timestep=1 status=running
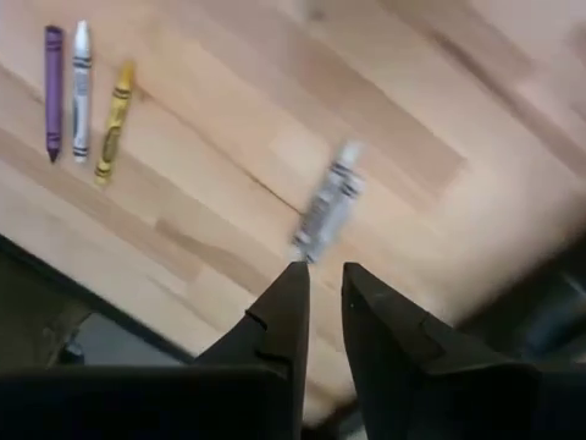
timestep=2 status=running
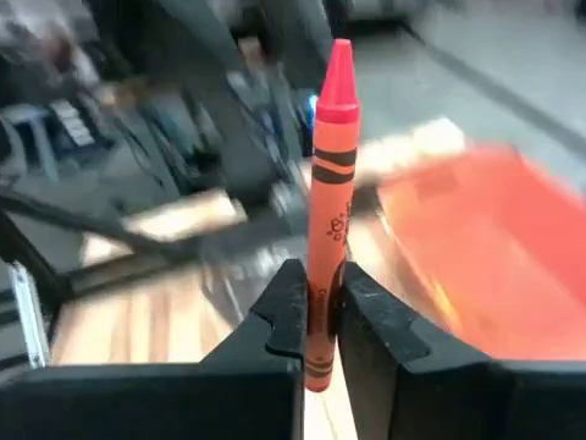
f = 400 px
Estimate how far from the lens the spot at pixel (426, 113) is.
approximately 249.0 cm
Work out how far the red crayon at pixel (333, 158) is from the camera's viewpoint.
approximately 7.7 cm
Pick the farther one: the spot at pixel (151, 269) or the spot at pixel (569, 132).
the spot at pixel (569, 132)
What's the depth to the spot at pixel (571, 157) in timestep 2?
approximately 189.8 cm
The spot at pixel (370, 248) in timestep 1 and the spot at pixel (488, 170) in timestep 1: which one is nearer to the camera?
the spot at pixel (488, 170) in timestep 1
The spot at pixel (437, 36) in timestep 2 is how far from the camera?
approximately 348.8 cm
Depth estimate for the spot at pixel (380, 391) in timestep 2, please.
approximately 7.0 cm
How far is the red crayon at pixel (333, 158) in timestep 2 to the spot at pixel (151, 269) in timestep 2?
approximately 63.6 cm
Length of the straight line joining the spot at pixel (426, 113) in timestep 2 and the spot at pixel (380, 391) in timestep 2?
approximately 265.4 cm
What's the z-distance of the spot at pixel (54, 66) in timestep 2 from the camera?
approximately 15.1 cm
